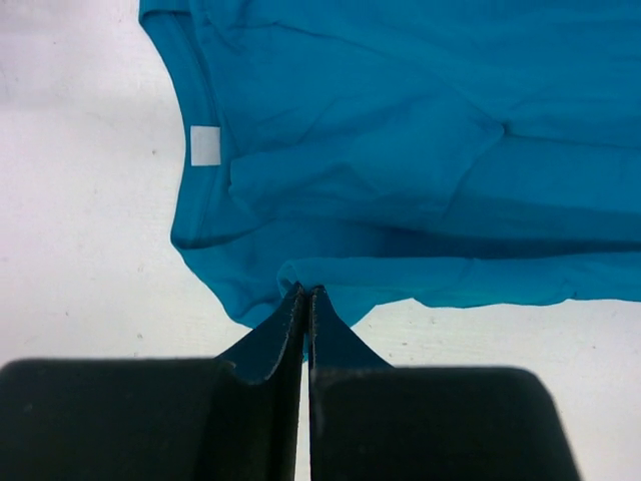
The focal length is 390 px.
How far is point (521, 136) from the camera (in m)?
0.263
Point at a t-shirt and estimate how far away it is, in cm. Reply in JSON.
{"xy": [421, 150], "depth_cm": 25.4}
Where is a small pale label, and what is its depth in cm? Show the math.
Position in the image: (204, 146)
Endpoints: (205, 126), (205, 165)
Span in pixels = 165 - 126 = 39 px
Real span ≈ 2.6 cm
Distance from the camera = focal length × real span / span in pixels = 390 × 2.6 / 39 = 26.0 cm
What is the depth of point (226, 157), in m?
0.268
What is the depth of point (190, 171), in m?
0.273
